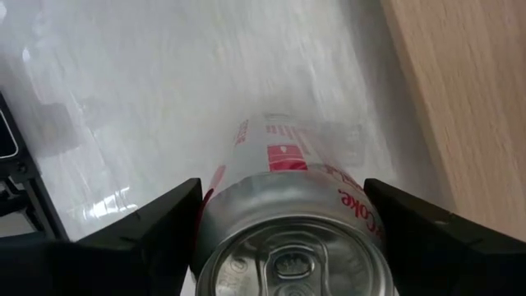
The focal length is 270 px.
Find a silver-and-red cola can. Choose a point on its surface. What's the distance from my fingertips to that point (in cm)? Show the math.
Where the fingertips would meet: at (286, 194), depth: about 10.9 cm
Silver-and-red cola can: at (289, 242), depth: about 7.1 cm
Forward = object depth - fingertip depth = 7.1 - 10.9 = -3.8 cm
Right of the fingertips: about -0.3 cm
Down from the fingertips: about 0.7 cm
Straight-line distance = sqrt(forward^2 + right^2 + down^2) = sqrt((-3.8)^2 + (-0.3)^2 + 0.7^2) = 3.9 cm
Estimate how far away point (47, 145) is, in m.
0.21
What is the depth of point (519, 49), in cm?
12.9
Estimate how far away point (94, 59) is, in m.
0.20
